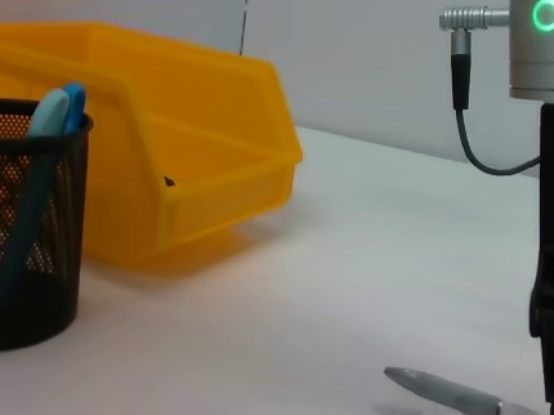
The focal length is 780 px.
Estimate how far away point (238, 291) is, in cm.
47.0
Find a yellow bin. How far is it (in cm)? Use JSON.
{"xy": [178, 146], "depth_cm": 59.1}
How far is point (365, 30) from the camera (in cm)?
87.5
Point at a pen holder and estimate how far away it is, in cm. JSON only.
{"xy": [3, 236], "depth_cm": 36.5}
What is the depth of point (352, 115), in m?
0.895
